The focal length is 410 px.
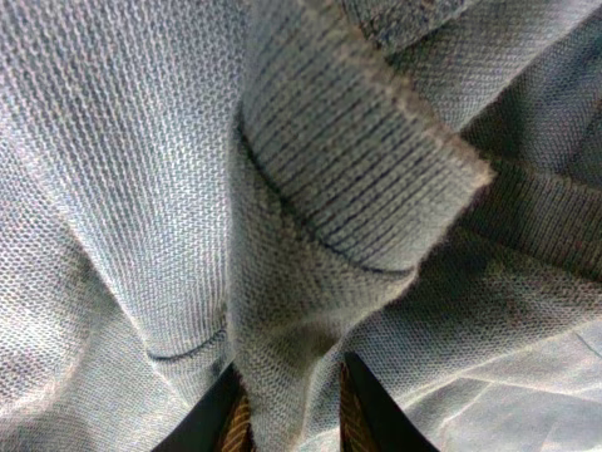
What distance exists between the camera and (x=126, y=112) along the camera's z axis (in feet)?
0.212

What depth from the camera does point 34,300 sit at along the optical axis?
8.8 centimetres

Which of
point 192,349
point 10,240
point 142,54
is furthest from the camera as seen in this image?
point 192,349

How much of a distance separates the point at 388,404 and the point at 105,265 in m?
0.060

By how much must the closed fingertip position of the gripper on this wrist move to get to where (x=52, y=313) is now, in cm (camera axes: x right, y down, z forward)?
(-5.6, -1.4, -0.3)

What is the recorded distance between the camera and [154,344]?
100 millimetres

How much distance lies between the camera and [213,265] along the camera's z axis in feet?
0.282

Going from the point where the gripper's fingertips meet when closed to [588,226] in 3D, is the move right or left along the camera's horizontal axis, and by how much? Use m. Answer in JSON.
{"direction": "right", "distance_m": 0.070}

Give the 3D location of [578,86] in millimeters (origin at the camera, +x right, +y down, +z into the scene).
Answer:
(67, -34, 97)

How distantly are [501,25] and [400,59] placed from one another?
1.9 centimetres

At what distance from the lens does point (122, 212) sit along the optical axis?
7.5cm

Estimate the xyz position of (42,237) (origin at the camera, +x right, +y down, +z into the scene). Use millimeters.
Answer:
(-53, 2, 83)

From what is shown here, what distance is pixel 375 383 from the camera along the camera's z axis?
75mm

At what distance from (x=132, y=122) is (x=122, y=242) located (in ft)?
0.083

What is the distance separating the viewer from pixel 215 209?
0.078 m

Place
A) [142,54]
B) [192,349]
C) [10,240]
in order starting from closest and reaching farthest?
[142,54], [10,240], [192,349]

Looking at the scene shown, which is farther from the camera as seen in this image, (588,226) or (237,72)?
(588,226)

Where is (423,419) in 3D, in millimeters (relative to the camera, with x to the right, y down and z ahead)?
(65, 102, 213)

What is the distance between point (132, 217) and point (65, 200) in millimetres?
11

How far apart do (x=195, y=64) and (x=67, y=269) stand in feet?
0.183

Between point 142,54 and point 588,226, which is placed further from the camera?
point 588,226

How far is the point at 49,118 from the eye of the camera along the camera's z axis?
61 millimetres

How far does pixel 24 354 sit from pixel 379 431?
83 millimetres

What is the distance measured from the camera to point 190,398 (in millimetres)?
112

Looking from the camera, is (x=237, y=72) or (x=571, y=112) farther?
(x=571, y=112)

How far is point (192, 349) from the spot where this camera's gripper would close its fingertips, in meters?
0.027
